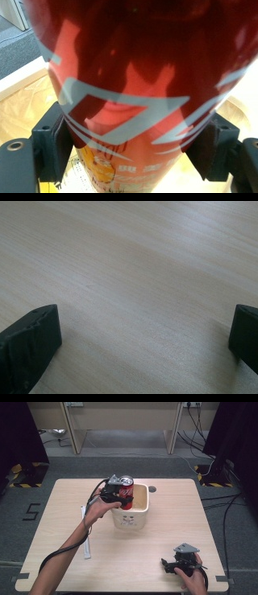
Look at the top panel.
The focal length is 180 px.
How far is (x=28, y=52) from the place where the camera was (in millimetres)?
1317

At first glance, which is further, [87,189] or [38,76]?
[87,189]

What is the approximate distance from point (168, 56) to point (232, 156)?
58 millimetres

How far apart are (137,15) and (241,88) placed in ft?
1.248

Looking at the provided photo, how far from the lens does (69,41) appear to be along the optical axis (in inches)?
1.52

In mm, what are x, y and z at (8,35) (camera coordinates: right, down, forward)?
(-1004, -512, 1426)

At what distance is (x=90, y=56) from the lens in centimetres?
3.9

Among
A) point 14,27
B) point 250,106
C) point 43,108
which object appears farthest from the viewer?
point 14,27

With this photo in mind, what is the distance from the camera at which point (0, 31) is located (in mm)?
1454

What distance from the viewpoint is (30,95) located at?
0.144 metres

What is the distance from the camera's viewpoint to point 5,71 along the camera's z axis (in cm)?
118.5

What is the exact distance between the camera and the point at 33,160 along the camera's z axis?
5.7 cm

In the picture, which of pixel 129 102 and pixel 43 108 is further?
pixel 43 108

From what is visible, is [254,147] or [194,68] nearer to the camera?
[194,68]

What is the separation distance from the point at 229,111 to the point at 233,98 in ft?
0.034

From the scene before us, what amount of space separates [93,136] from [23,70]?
1.117ft

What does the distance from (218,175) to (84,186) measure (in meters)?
0.184

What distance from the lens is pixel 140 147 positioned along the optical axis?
0.201ft

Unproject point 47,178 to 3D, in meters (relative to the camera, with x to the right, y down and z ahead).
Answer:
(-0.034, 0.034, 0.072)

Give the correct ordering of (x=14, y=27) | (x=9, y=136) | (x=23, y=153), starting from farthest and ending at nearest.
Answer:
1. (x=14, y=27)
2. (x=9, y=136)
3. (x=23, y=153)

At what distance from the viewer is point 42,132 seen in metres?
0.069

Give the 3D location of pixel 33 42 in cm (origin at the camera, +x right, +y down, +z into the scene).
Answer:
(-77.1, -43.1, 139.3)

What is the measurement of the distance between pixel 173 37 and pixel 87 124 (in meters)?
0.037
